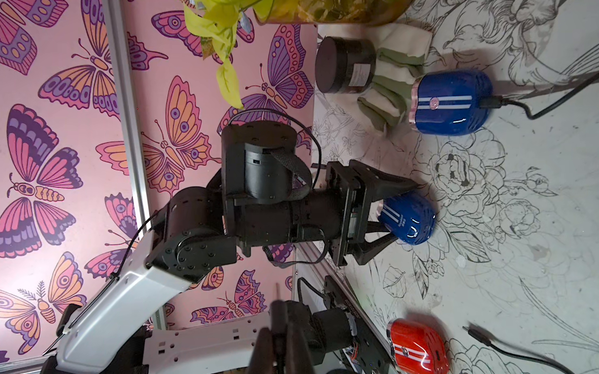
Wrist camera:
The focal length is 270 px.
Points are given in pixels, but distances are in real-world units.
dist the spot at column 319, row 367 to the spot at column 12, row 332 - 74.6 centimetres
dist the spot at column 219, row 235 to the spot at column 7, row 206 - 62.2 centimetres
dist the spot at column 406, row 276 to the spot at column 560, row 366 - 16.0 centimetres
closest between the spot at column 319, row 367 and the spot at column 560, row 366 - the spot at column 560, row 366
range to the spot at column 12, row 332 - 61.3 centimetres
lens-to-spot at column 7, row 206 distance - 53.8 centimetres
